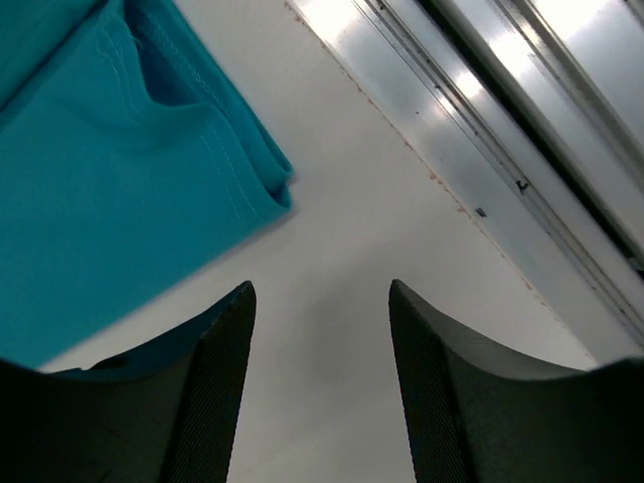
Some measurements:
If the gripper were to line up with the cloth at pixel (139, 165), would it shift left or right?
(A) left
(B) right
(A)

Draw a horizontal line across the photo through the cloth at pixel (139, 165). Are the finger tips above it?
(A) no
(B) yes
(A)

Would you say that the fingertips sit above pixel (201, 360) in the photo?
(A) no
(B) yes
(B)

